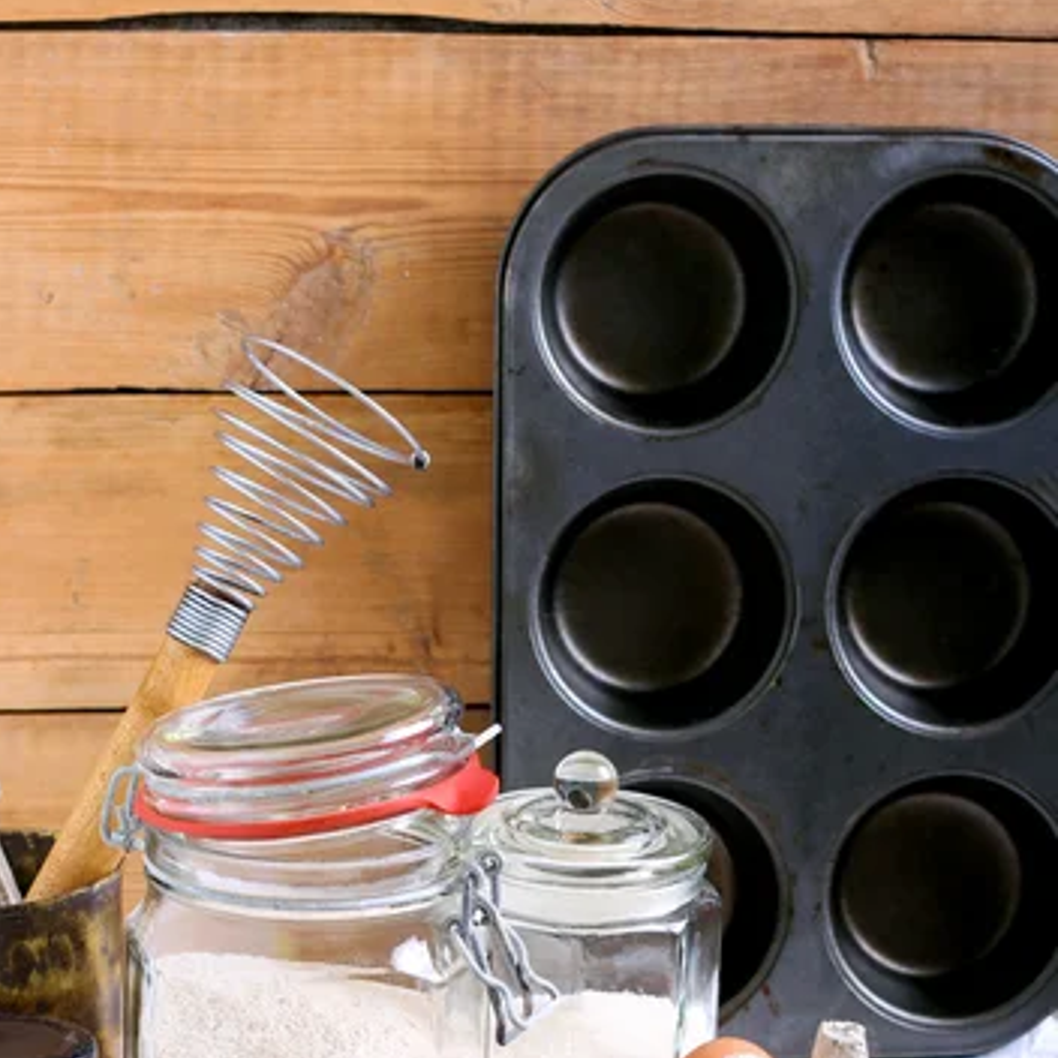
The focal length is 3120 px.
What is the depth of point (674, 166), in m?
1.07
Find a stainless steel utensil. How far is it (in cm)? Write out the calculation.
Position in the image: (238, 560)
Edges: (46, 897), (341, 380)
Apparent size = √((341 - 46)² + (897 - 380)²) = 595 px
True size ≈ 19.5 cm
Depth = focal length · true size / apparent size = 3120 · 19.5 / 595 = 102.3 cm
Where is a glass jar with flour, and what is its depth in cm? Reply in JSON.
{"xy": [311, 933], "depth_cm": 91.8}
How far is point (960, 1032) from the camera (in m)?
1.13
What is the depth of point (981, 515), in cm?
114.7
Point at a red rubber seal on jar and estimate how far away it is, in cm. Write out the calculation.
Position in the image: (431, 798)
Edges: (139, 822), (497, 791)
Apparent size = √((497 - 139)² + (822 - 791)²) = 359 px
True size ≈ 10.6 cm
Depth = focal length · true size / apparent size = 3120 · 10.6 / 359 = 92.1 cm
